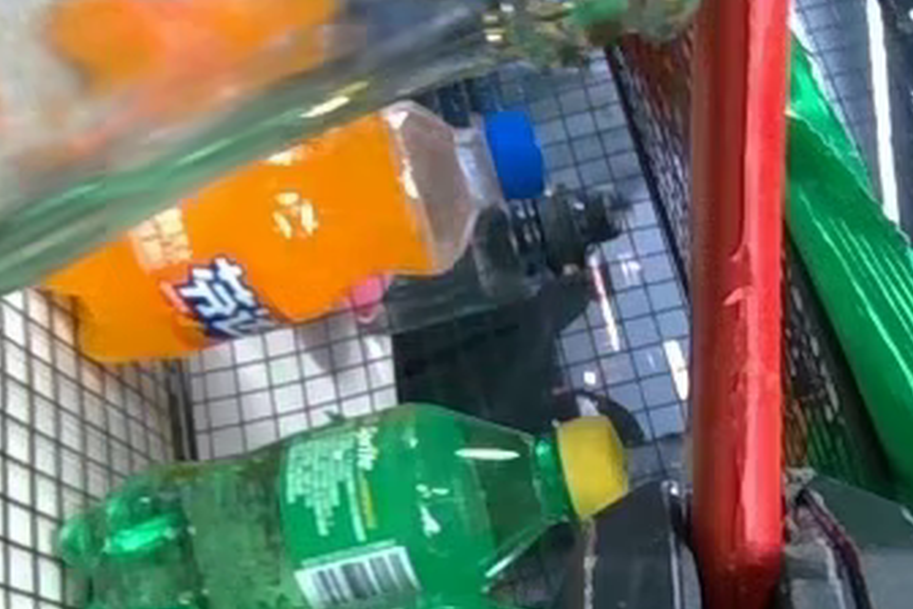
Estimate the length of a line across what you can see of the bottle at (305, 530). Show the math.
Physical size ≈ 15.9 cm
Edges: (83, 583), (623, 455)
Size in the image = √((623 − 83)² + (583 − 455)²) = 555 px
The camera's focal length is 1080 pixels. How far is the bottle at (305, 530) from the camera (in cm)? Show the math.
Distance from the camera = focal length × physical size ÷ size in the image = 1080 × 15.9 ÷ 555 = 30.9 cm
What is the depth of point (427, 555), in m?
0.297
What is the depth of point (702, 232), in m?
0.083
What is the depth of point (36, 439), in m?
0.311
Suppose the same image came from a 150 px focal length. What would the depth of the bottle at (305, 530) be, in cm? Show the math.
Distance from the camera = focal length × physical size ÷ size in the image = 150 × 15.9 ÷ 555 = 4.3 cm
